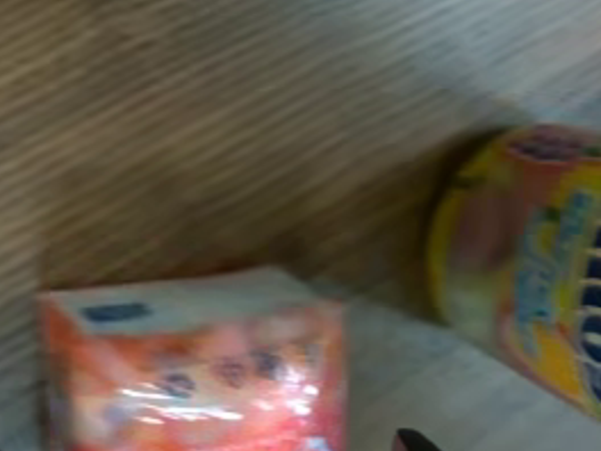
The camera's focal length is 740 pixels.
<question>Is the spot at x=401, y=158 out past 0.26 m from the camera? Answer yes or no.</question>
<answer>No</answer>
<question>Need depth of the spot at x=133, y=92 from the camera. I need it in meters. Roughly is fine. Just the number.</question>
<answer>0.13</answer>
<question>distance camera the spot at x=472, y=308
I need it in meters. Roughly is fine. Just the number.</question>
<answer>0.17</answer>
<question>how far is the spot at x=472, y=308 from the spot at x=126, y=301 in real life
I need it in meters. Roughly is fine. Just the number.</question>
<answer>0.08</answer>
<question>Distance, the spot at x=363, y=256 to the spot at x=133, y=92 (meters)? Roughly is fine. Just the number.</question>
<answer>0.07</answer>
